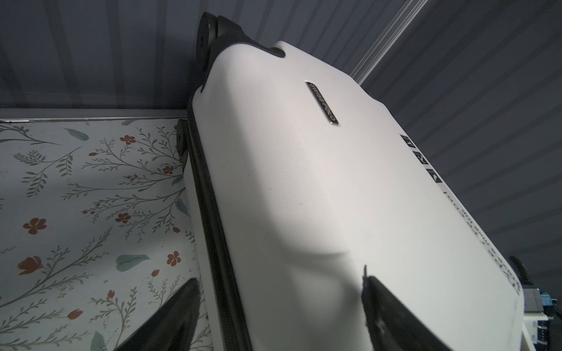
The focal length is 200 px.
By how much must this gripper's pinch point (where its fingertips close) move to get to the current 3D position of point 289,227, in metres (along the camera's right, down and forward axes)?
(0.005, -0.023, 0.019)

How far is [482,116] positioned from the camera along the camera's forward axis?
0.491 metres

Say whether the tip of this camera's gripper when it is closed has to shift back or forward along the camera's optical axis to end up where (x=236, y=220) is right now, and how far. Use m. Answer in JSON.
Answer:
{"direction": "forward", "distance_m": 0.049}

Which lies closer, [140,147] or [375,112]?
[375,112]

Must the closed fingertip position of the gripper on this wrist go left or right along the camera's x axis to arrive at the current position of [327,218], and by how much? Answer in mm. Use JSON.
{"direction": "right", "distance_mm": 27}

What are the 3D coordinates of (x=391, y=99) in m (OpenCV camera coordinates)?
(0.354, -0.228, 0.632)

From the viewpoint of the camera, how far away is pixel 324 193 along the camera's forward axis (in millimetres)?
122

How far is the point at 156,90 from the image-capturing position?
14.56 inches

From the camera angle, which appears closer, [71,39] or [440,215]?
[440,215]

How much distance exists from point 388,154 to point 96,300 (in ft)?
1.121

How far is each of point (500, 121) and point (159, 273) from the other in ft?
2.463

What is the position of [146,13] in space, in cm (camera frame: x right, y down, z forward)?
(-19.1, -21.4, 27.7)

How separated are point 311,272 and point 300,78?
0.562ft

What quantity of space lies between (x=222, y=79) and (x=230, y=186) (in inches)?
3.39

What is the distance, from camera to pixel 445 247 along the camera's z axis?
6.64 inches

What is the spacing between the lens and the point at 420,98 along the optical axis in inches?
22.67

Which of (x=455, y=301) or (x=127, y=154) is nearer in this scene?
(x=455, y=301)

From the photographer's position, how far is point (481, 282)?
0.171 metres

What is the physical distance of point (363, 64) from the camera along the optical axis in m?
0.652

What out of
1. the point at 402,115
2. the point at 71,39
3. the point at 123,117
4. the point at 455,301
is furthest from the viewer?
the point at 402,115

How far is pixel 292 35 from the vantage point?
1.419 ft

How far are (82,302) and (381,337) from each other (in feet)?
0.910

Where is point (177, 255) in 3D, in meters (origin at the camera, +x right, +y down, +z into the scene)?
(-0.138, 0.099, 0.262)

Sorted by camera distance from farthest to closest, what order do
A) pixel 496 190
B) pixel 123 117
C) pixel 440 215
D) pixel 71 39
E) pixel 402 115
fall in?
pixel 402 115 > pixel 496 190 > pixel 123 117 > pixel 71 39 > pixel 440 215

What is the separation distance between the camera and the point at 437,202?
21.6 centimetres

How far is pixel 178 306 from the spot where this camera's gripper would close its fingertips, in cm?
4.3

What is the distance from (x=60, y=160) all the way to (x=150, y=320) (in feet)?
1.032
